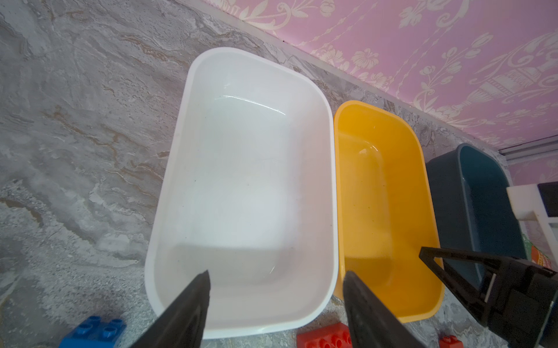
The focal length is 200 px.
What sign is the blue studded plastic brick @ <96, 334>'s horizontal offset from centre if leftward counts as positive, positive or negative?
positive
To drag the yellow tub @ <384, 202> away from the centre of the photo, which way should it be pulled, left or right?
right
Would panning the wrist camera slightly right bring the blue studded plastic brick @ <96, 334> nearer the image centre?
no
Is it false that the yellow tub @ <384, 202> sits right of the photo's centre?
no
